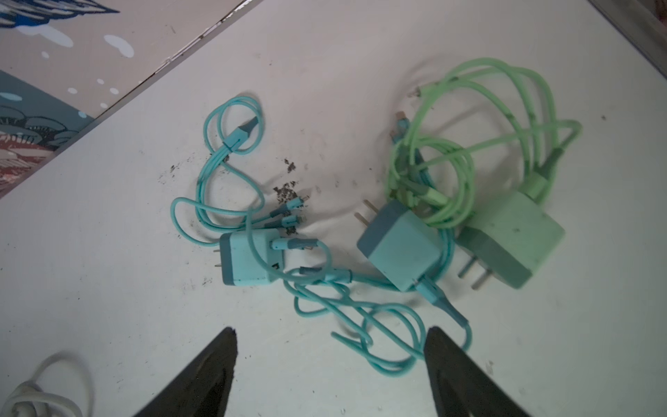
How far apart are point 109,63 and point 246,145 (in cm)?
23.0

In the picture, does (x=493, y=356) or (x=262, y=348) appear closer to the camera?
(x=493, y=356)

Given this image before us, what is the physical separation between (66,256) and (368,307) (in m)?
0.36

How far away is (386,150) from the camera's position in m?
0.20

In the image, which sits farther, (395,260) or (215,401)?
(395,260)

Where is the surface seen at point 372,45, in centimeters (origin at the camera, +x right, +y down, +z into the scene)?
(3.8, -14.1, 22.1)

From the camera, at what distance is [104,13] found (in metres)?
0.26

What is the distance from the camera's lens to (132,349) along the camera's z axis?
23.4 centimetres

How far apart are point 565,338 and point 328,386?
16.6 cm

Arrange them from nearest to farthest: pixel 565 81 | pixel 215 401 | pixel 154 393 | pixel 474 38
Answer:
pixel 215 401, pixel 565 81, pixel 474 38, pixel 154 393

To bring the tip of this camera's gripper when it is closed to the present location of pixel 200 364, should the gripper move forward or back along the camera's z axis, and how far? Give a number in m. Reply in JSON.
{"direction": "back", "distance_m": 0.022}

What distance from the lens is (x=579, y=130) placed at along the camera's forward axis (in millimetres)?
153

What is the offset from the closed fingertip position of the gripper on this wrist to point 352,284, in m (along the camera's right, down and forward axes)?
(0.017, 0.010, 0.097)

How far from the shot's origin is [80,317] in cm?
25.8

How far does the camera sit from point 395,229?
6.05 inches

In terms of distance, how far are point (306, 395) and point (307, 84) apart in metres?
0.26

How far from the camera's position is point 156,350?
0.746 feet

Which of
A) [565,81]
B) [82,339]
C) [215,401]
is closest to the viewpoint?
[215,401]

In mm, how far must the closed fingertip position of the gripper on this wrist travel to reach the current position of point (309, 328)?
112

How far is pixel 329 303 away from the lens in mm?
164

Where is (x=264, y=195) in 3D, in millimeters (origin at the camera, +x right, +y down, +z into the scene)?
(-65, -8, 225)

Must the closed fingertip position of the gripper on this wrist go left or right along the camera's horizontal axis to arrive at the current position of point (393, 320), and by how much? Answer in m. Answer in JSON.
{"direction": "right", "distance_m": 0.047}

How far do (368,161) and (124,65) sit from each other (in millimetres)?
344

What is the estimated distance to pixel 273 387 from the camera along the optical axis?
0.19 m

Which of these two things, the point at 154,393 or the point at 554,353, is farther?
the point at 154,393

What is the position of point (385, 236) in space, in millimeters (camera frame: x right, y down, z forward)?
(36, 20, 158)

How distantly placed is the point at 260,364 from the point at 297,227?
0.11m
